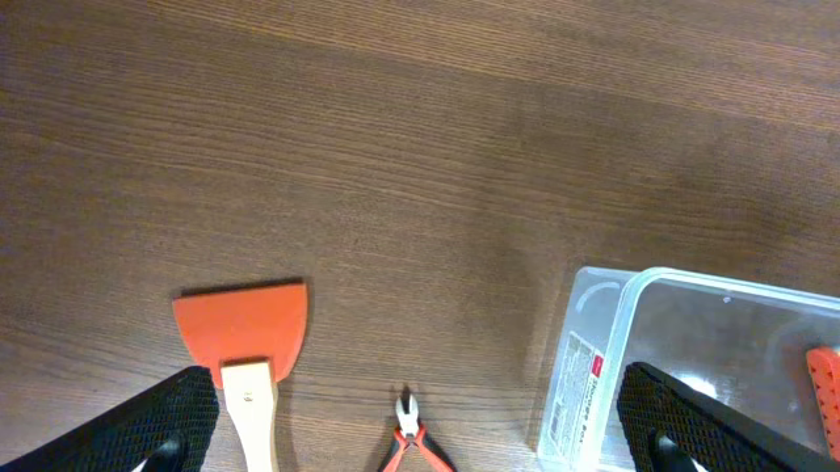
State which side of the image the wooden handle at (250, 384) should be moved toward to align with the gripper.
right
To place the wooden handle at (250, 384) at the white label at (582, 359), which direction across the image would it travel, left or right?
right
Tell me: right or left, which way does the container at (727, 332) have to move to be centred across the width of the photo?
left
